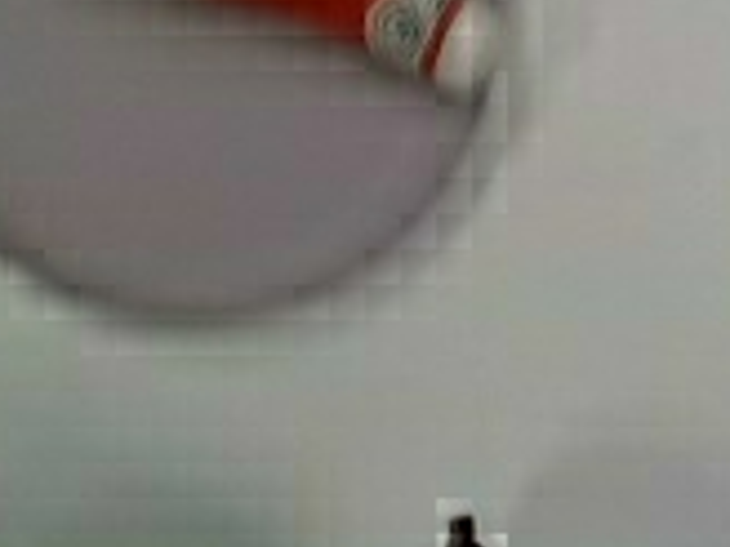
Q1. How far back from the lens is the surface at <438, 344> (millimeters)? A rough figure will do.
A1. 511

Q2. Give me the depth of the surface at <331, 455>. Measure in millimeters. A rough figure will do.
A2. 513

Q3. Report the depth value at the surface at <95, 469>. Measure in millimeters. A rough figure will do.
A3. 525

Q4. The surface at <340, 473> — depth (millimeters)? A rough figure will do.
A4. 512

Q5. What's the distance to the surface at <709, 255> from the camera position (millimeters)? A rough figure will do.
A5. 503

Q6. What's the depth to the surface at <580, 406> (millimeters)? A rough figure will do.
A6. 506

